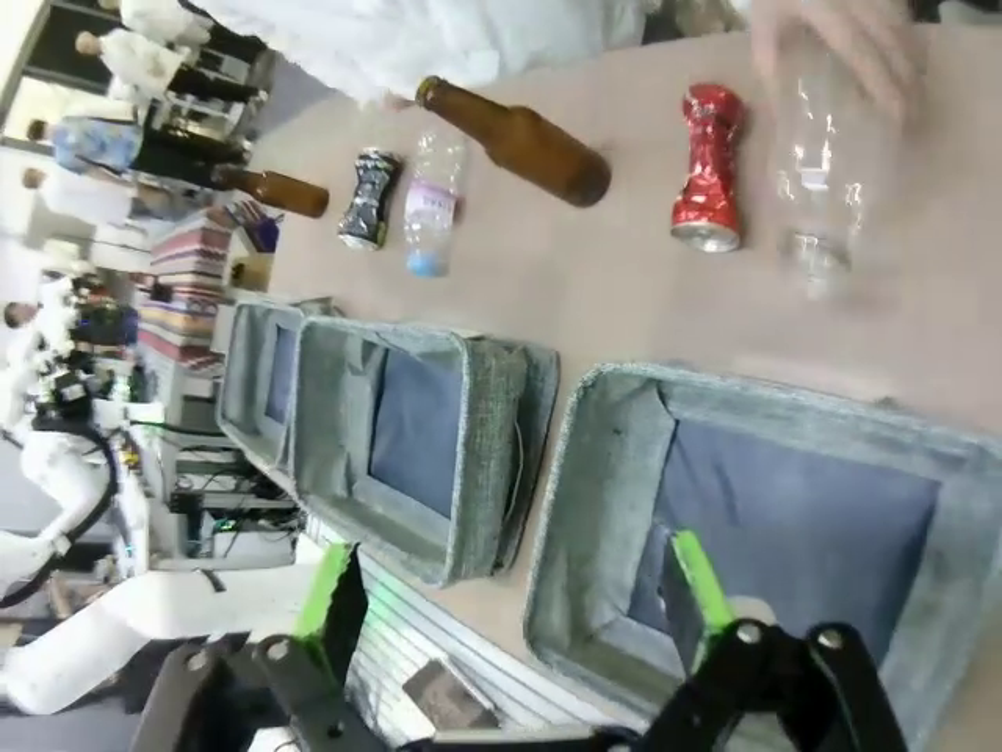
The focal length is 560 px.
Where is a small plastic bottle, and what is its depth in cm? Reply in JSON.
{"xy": [440, 163], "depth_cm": 61.8}
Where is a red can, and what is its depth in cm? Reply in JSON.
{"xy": [705, 212], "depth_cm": 36.5}
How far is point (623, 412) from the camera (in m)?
0.416
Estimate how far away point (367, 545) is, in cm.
52.9
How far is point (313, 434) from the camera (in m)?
0.653
